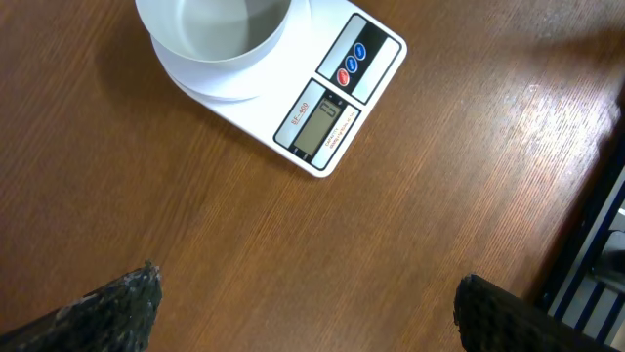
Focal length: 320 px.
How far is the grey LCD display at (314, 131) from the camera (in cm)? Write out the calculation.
True span ≈ 5.1 cm
Endpoints: (302, 150), (332, 103)
Span in pixels = √((332 − 302)² + (150 − 103)²) = 56 px
Depth = focal length × true span / span in pixels = 320 × 5.1 / 56 = 29.1 cm
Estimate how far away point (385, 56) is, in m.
0.295
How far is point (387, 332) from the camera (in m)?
0.298
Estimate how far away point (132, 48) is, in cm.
31.9
